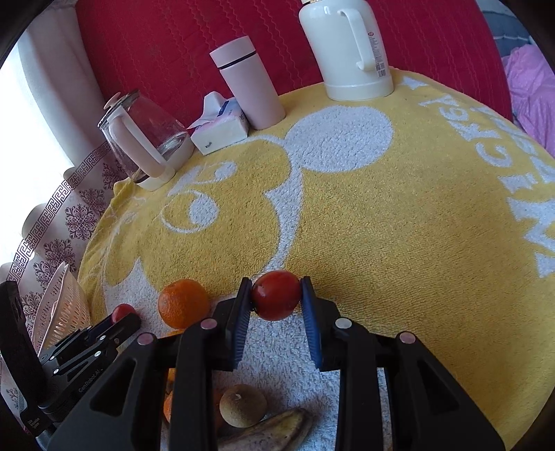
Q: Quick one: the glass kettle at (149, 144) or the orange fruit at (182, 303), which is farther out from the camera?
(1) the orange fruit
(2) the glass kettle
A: (2) the glass kettle
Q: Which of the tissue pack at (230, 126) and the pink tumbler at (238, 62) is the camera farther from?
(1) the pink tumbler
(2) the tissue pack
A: (2) the tissue pack
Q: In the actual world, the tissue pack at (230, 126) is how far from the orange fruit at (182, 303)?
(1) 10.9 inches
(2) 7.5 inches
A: (1) 10.9 inches
